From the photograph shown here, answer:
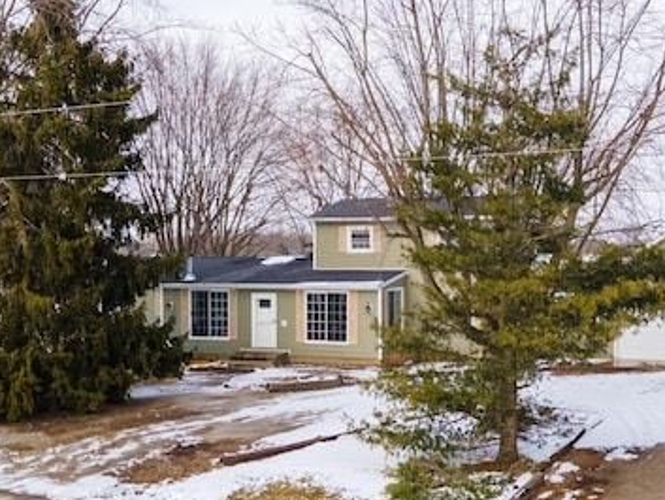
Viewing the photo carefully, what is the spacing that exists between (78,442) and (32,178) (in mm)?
6018

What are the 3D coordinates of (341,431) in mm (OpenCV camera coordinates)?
(181, 3249, 14899)

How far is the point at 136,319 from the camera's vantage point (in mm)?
19133

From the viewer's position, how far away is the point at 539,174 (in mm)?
11601

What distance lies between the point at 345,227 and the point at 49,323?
509 inches

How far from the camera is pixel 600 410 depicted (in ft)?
53.1

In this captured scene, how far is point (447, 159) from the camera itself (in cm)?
1143

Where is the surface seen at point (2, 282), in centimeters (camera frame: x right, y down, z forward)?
(-704, 68, 1817)

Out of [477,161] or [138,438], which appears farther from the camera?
[138,438]

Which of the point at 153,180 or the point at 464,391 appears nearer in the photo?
the point at 464,391

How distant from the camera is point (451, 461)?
38.8 feet

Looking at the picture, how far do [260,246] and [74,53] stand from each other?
34.8m

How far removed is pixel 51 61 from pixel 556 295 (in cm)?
1274

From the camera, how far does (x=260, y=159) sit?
41870 mm

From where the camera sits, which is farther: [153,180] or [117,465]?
[153,180]

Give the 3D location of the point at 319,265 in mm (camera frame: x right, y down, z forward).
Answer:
(-444, 528, 29171)

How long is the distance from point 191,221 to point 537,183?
32.6 metres

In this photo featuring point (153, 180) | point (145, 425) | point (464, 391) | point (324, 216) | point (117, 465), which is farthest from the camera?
point (153, 180)

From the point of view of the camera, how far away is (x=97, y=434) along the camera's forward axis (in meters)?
16.3

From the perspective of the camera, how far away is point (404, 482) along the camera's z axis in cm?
1060

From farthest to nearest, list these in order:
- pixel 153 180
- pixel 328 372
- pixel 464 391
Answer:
pixel 153 180, pixel 328 372, pixel 464 391

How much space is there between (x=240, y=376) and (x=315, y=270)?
6193 mm

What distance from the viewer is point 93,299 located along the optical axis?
18198mm
